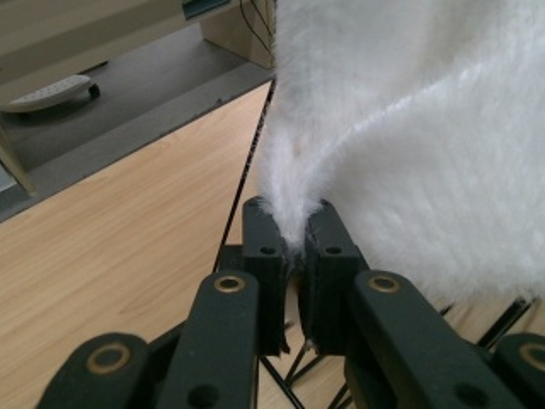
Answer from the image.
Length of the straight line joining the point at x=75, y=53 and the point at x=193, y=176? Roughly is fine. Answer in a sentence. Measured in 3D, the distance from the point at x=75, y=53 to the point at x=193, y=176 is 105 cm.
Can you estimate how far the point at x=520, y=203 is from the point at x=240, y=72? Roughly is fine. Answer in a sentence. Measured in 3D, the distance from the point at x=240, y=72 to the point at x=520, y=203 is 173 cm.
From this vantage point, how far off is the point at x=520, y=203? Roughly is fine. Answer in a sentence. In this image, the depth of the point at x=520, y=203 is roughly 10 cm.
Less than 30 cm between the lens and the point at x=193, y=176? Nope
